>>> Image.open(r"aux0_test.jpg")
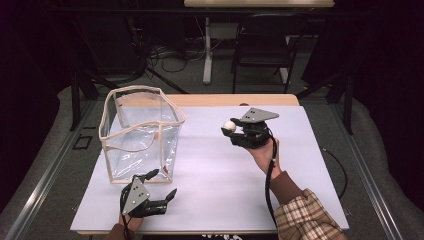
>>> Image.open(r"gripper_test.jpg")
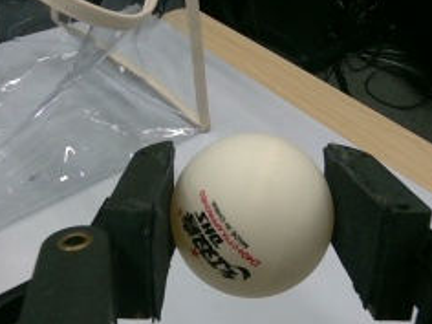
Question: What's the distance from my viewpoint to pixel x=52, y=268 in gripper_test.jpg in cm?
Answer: 6.1 centimetres

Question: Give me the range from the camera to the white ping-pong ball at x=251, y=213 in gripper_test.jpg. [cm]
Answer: 8.2 centimetres

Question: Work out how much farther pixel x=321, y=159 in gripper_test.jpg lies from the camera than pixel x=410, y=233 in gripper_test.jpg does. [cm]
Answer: 30.1 centimetres

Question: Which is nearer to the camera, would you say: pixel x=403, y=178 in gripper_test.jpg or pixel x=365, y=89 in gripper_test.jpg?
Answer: pixel x=403, y=178 in gripper_test.jpg

